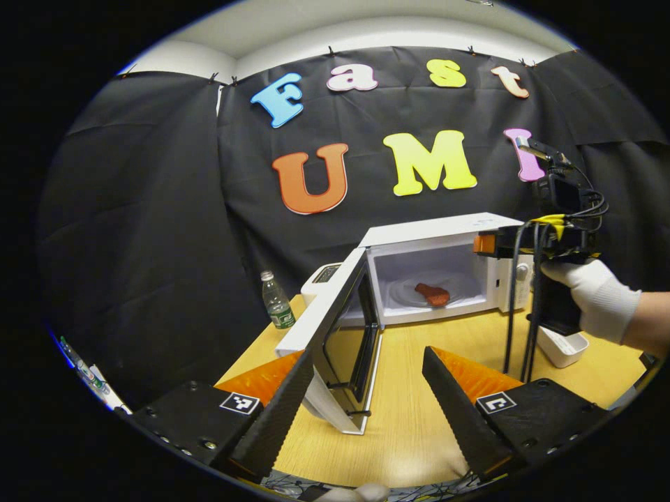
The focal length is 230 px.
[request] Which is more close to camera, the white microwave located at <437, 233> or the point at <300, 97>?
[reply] That's the white microwave located at <437, 233>.
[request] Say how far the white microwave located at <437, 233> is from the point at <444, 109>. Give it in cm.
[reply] The distance is about 73.4 cm.
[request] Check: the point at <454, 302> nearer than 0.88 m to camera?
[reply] yes
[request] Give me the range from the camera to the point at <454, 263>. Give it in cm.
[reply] The camera is 62.0 cm from the point at <454, 263>.
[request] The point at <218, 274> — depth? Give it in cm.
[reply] 79.7 cm from the camera.
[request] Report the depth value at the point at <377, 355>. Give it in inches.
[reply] It's 16.3 in away.
